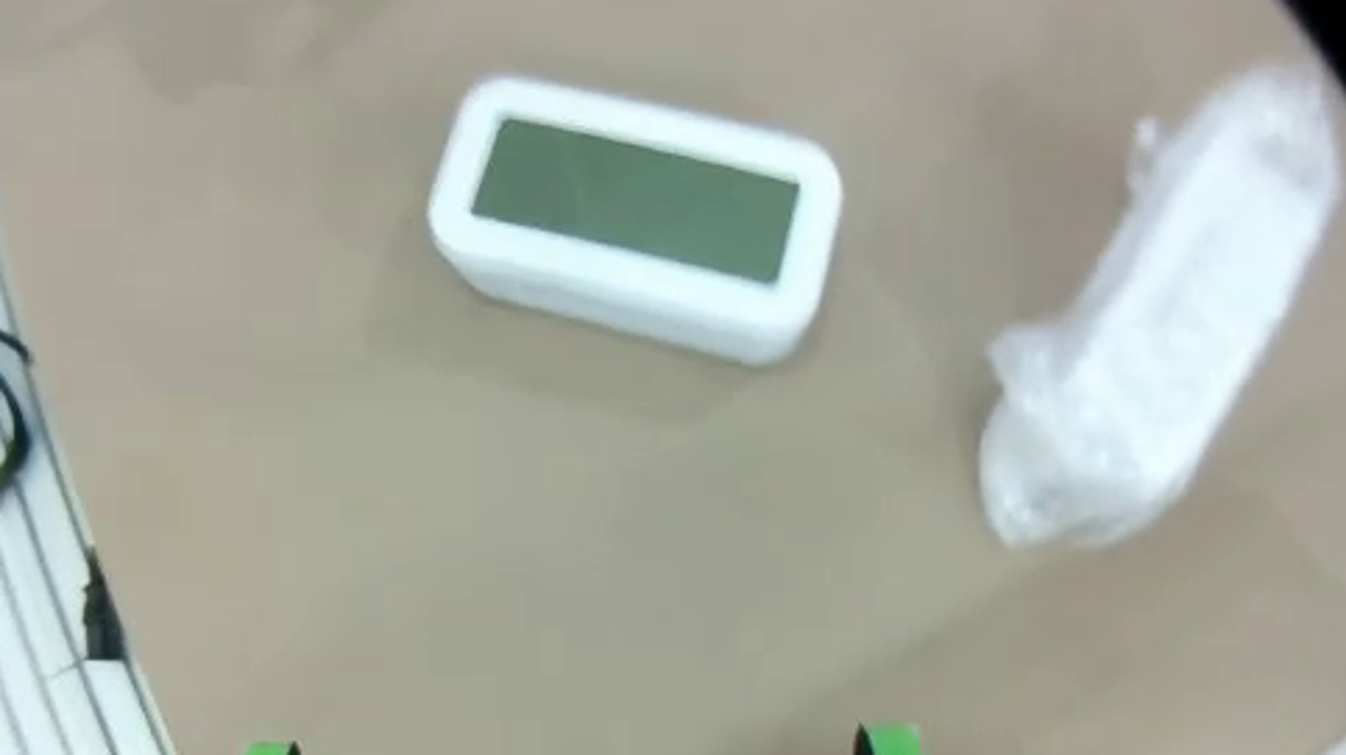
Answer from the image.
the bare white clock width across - 8.0 cm
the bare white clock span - 13.8 cm
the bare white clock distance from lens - 33.4 cm
